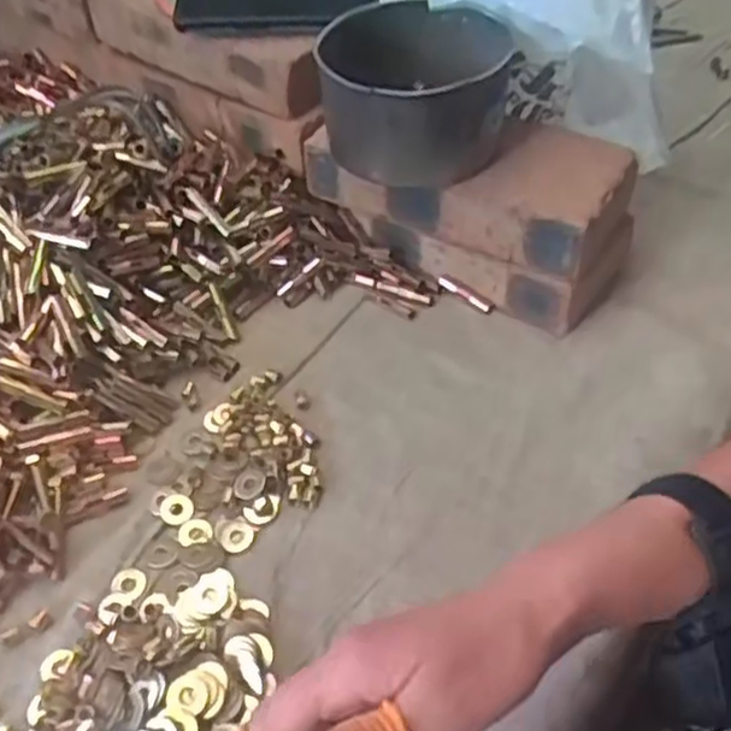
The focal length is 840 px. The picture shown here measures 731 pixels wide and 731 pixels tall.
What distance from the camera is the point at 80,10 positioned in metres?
0.701

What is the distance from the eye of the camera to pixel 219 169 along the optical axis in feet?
2.178

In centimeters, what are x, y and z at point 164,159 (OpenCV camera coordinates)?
(-15.5, -15.9, 63.9)

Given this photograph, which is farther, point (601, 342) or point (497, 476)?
point (601, 342)

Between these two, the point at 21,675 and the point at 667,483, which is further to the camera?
the point at 21,675

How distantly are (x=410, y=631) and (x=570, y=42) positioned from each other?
1.333 feet

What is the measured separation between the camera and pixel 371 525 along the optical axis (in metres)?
0.539

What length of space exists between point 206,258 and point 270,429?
0.153m

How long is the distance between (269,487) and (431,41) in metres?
0.344

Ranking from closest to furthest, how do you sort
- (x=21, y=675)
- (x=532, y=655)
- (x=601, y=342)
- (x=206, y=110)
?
(x=532, y=655) → (x=21, y=675) → (x=601, y=342) → (x=206, y=110)

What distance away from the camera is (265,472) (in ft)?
1.814

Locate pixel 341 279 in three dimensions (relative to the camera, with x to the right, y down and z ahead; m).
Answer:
(-0.020, -0.069, 0.677)

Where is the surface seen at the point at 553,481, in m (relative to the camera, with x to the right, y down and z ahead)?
(0.122, 0.075, 0.549)

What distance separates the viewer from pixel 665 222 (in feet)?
2.313

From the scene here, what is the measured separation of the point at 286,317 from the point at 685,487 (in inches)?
14.09

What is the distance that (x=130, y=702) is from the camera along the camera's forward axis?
0.437 m

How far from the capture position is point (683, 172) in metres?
0.740

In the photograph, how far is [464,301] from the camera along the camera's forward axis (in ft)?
2.166

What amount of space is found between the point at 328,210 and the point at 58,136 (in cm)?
21.4

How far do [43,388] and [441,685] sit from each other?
35.1cm

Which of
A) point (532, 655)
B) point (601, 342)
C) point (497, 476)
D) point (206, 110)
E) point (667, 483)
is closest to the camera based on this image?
point (532, 655)

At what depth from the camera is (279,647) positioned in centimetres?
47.1

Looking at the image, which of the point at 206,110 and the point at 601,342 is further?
the point at 206,110
